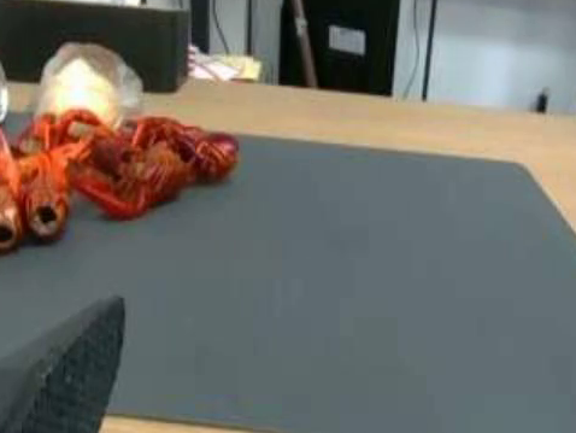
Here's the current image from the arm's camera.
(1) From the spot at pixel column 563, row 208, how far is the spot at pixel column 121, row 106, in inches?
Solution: 16.0 inches
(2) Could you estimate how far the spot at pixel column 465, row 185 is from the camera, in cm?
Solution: 52.4 centimeters
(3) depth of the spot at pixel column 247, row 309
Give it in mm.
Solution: 327 millimeters
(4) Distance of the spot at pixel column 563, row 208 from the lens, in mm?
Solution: 487 millimeters
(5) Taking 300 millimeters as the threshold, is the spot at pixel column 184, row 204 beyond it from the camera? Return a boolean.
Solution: true
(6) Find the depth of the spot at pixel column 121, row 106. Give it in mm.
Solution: 576 millimeters
